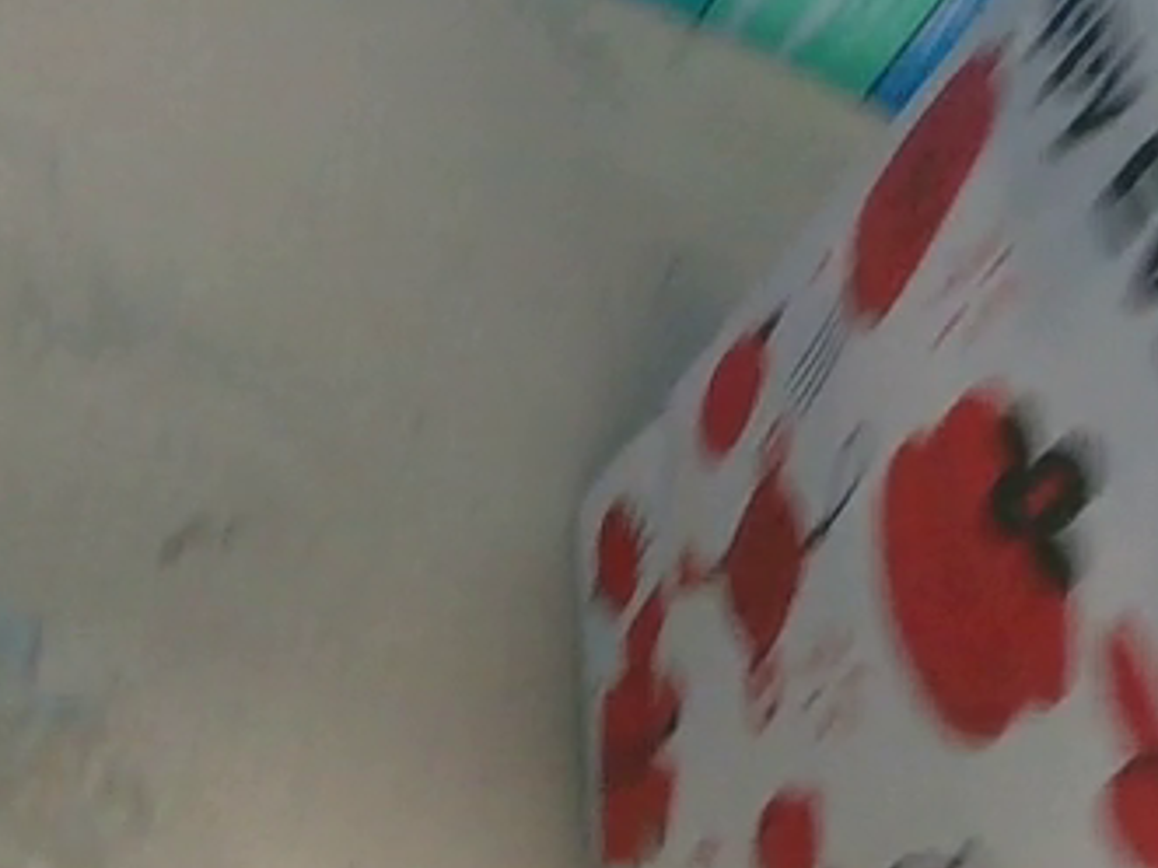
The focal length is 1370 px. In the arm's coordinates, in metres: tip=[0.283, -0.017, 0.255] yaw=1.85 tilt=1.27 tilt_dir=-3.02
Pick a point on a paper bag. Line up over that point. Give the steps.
Paper bag: at (1058, 470)
Spot straight below the gripper: below the image
Error right in the image ~ 0.108 m
Error up in the image ~ 0.094 m
Image right, in the arm's axes = (cos(yaw), sin(yaw)) = (cos(1.85), sin(1.85)) = (-0.276, 0.961)
Image up, in the arm's axes = (-sin(yaw), cos(yaw)) = (-0.961, -0.276)
Move = error right * image right + error up * image up = 0.108 * (-0.276, 0.961) + 0.094 * (-0.961, -0.276) = (-0.120, 0.078) m
Target = tip + move = (0.283, -0.017) + (-0.120, 0.078) = (0.163, 0.061) m
Length of the move = sqrt((-0.120)**2 + 0.078**2) = 0.143 m
Lined up to begin with (within 0.02 m)? 0.143 >= 0.02, so no
